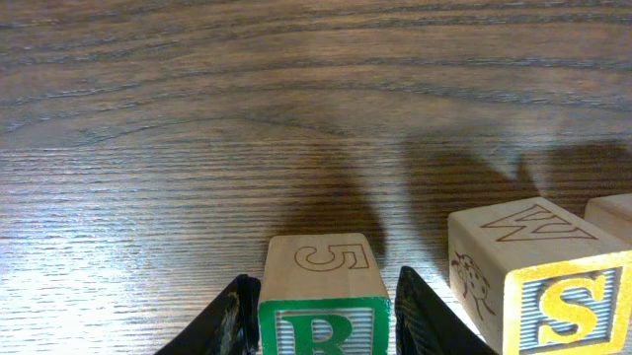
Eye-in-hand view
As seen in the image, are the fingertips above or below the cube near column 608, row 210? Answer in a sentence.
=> The fingertips appear below the cube near column 608, row 210 in the image.
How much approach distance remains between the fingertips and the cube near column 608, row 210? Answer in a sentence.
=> The remaining forward travel before the fingers are even with the cube near column 608, row 210 is 0.010 m.
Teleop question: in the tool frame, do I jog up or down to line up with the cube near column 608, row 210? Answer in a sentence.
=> In the gripper frame, the vertical direction toward the cube near column 608, row 210 is up.
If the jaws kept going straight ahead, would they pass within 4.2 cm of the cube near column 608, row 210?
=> no
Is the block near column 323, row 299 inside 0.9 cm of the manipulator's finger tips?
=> no
